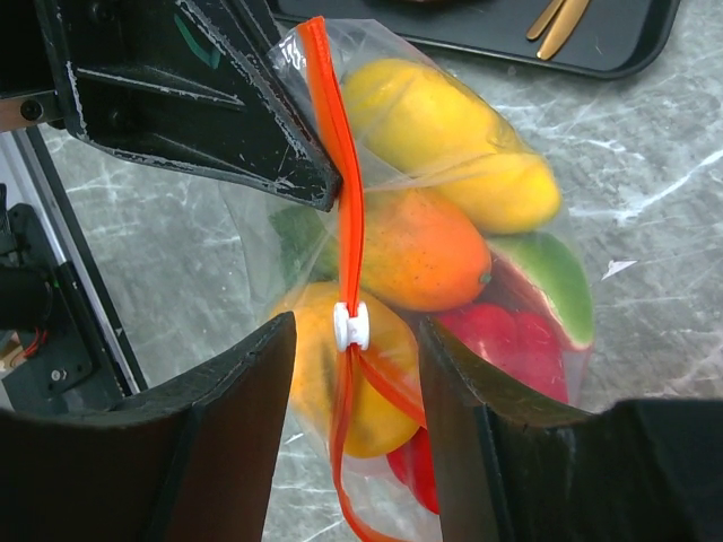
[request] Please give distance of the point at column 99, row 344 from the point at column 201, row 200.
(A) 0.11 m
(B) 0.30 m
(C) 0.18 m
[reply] (C)
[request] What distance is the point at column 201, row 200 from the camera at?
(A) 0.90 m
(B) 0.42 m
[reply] (B)
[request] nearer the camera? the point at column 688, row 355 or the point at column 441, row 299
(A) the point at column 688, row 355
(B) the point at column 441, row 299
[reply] (B)
